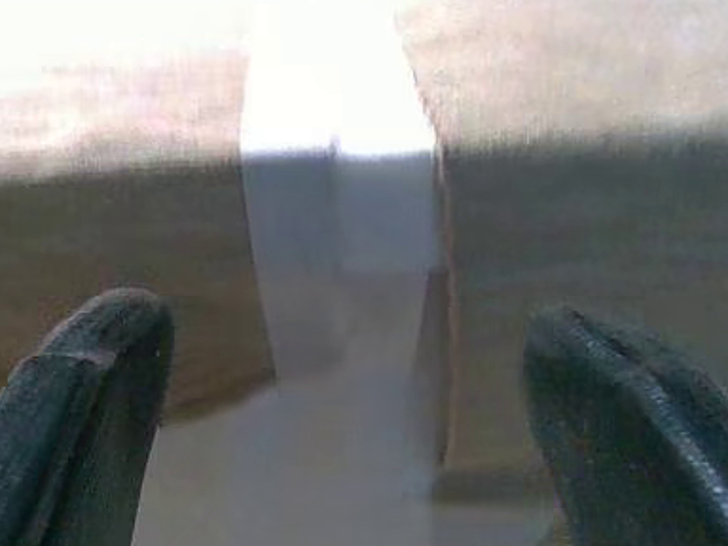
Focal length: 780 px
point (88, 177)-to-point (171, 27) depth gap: 6.9 centimetres
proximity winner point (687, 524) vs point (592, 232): point (687, 524)
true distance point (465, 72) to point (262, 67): 5.4 centimetres
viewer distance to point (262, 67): 21.0 centimetres
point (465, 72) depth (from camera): 20.2 centimetres
